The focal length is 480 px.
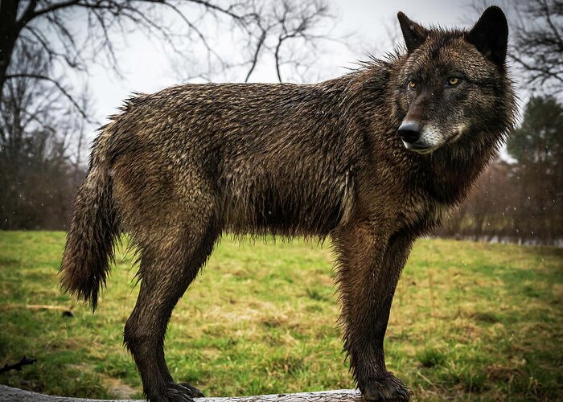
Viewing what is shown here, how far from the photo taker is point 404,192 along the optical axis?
3139 millimetres

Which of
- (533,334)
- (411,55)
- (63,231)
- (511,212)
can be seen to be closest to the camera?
(411,55)

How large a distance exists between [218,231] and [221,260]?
764 centimetres

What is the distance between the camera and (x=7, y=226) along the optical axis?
1180 centimetres

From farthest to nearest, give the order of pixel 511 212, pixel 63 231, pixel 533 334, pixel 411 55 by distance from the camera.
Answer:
pixel 63 231, pixel 511 212, pixel 533 334, pixel 411 55

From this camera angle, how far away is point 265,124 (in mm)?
3518

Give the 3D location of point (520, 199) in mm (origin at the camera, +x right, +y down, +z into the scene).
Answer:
(5528, -28, 11086)

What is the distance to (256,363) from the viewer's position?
6.06 metres

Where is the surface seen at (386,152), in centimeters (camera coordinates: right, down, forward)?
(70, -32, 319)

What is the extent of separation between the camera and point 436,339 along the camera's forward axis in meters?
7.20

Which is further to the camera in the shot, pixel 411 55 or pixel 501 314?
pixel 501 314

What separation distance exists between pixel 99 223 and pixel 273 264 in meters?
7.43

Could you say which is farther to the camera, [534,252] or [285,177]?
[534,252]

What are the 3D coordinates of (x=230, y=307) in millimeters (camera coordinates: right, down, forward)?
(-870, 1815, 8172)

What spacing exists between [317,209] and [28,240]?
37.9 ft

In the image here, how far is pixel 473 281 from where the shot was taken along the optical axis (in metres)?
10.6

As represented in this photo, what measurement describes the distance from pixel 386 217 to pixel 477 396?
11.9 feet

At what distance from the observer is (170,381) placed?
3537mm

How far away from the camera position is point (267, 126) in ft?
11.5

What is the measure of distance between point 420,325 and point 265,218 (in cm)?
520

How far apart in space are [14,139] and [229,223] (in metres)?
8.24

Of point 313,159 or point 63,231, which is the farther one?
point 63,231

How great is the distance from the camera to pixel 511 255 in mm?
12773
